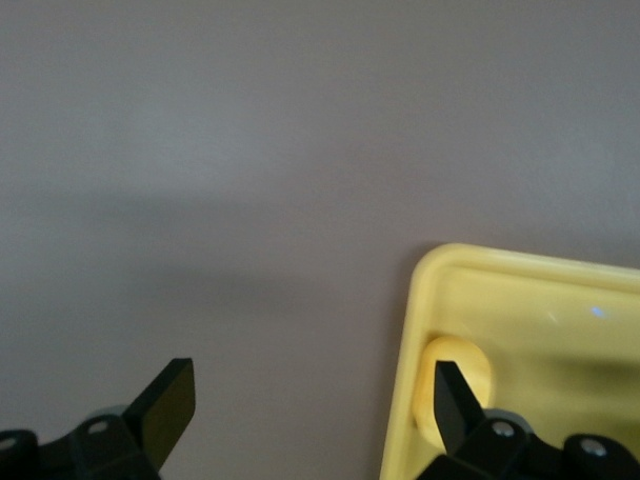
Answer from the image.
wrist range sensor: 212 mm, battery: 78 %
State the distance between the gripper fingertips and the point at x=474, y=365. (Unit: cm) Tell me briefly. Something like 19.3 centimetres.
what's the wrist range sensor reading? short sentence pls The wrist range sensor reads 212 mm.
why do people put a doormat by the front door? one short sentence It lets people wipe dirt and water off their shoes before coming in.
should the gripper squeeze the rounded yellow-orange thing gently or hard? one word Gently
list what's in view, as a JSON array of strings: ["yellow tray", "rounded yellow-orange object", "black gripper fingers", "grey surface"]
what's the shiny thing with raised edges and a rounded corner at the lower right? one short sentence It's a yellow plastic tray or bin.
